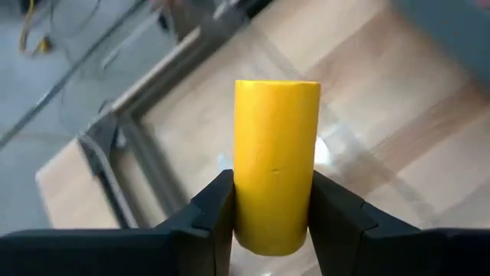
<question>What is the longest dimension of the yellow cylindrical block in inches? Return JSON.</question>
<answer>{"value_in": 2}</answer>
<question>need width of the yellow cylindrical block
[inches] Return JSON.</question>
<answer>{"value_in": 1}</answer>
